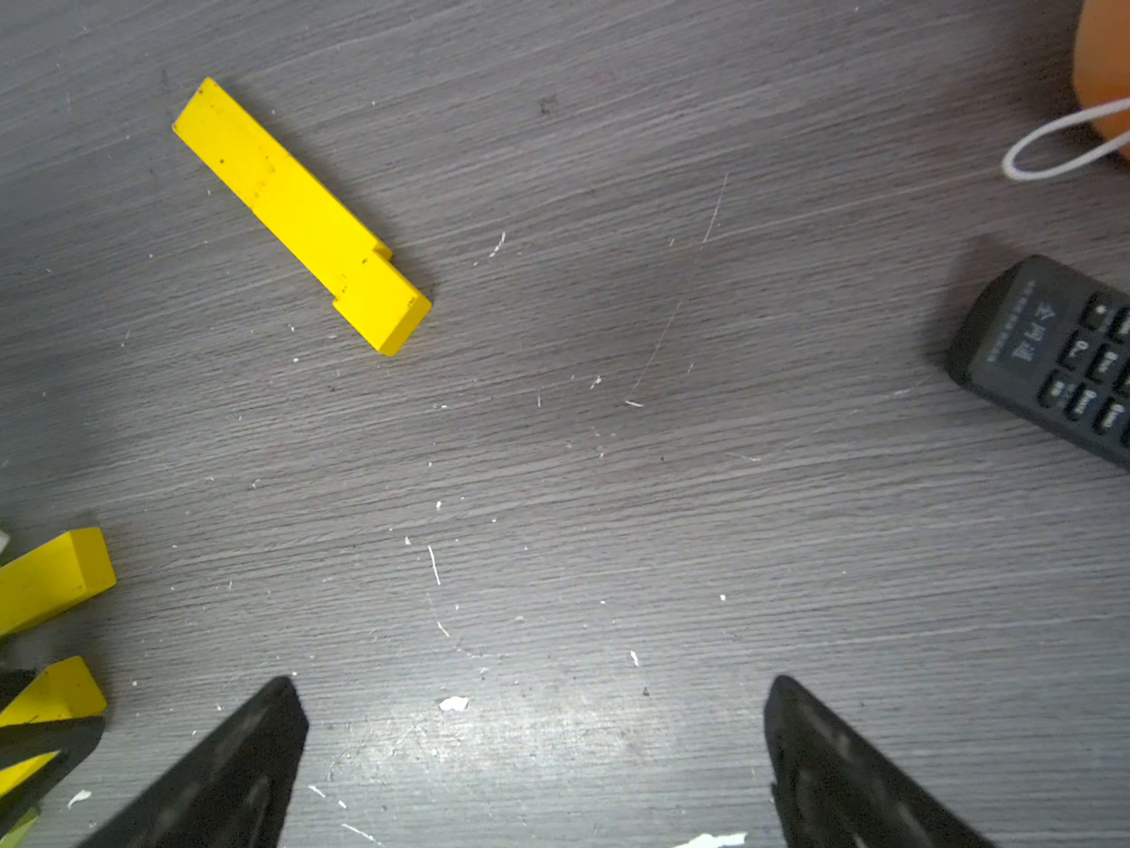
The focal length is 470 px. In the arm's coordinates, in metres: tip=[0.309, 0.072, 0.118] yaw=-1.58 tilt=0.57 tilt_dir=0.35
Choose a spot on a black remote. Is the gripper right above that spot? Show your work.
Black remote: at (1096, 389)
Going straight down, the gripper lands at: (602, 576)
Offset right in the image ≈ 0.158 m
Offset up in the image ≈ 0.067 m
Image right, in the arm's axes = (cos(yaw), sin(yaw)) = (cos(-1.58), sin(-1.58)) = (-0.009, -1.000)
Image up, in the arm's axes = (-sin(yaw), cos(yaw)) = (1.000, -0.009)
Move = offset right · image right + offset up · image up = 0.158 · (-0.009, -1.000) + 0.067 · (1.000, -0.009) = (0.066, -0.159) m
New position = tip + move = (0.309, 0.072) + (0.066, -0.159) = (0.375, -0.087) m
Distance to move = √(0.066² + (-0.159)²) = 0.172 m
Lined up (within 0.02 m)? 0.172 ≥ 0.02, so no
